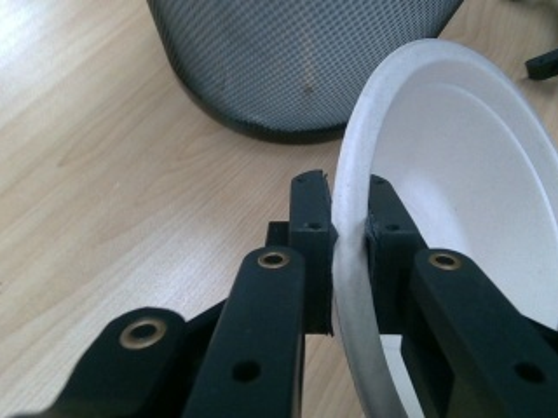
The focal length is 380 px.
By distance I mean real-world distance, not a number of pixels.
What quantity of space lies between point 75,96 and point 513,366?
0.296 metres

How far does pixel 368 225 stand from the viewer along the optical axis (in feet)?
0.296

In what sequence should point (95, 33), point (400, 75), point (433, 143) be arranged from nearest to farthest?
point (400, 75) < point (433, 143) < point (95, 33)

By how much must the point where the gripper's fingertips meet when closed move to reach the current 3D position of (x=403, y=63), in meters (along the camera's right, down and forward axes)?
(0.024, -0.054, 0.020)

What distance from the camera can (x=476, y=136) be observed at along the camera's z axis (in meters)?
0.183

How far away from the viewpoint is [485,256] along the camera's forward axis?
0.187m

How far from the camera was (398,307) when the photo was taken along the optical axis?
0.085m

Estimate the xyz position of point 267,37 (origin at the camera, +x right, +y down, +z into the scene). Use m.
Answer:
(-0.005, -0.079, 0.175)

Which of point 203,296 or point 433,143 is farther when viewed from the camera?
point 203,296

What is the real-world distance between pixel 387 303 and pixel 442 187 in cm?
11.8

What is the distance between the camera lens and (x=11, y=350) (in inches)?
8.35

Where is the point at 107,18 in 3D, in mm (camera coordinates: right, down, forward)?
(-129, -144, 297)

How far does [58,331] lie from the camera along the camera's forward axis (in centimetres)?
21.7

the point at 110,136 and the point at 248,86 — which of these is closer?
the point at 248,86

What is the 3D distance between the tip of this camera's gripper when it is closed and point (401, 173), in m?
0.076

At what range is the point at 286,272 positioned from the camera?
7.3 cm

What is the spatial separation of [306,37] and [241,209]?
116 mm

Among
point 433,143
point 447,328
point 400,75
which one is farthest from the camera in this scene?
point 433,143

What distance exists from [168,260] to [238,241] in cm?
4.3

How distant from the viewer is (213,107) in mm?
256

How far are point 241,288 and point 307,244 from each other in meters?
0.020

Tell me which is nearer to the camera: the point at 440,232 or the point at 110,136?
the point at 440,232

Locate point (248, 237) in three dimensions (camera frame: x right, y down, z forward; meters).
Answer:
(-0.019, 0.018, 0.242)

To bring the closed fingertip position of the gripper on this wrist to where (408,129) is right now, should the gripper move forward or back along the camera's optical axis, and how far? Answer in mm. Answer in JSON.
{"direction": "forward", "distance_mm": 56}

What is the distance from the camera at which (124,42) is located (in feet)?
0.949

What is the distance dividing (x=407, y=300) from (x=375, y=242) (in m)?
0.014

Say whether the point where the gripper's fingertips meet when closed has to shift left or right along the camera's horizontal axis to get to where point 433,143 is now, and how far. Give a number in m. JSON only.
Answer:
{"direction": "right", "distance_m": 0.054}
